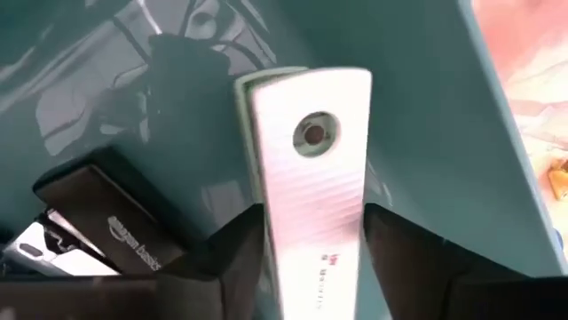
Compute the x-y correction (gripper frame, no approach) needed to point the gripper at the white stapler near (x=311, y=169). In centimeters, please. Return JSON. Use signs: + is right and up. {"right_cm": -0.2, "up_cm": 2.3}
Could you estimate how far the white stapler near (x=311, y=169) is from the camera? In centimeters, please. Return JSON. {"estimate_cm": 8.8}
